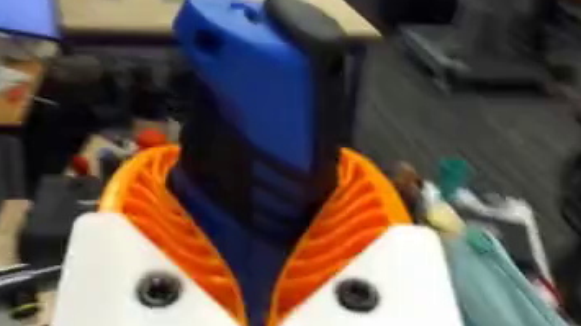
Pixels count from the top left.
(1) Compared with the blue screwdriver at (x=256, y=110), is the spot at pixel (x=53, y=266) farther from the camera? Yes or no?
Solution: Yes.
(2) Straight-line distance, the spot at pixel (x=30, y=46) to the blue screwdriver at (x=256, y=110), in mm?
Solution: Approximately 2016 millimetres.
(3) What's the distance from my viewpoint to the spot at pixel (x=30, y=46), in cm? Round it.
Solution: Approximately 194 centimetres.
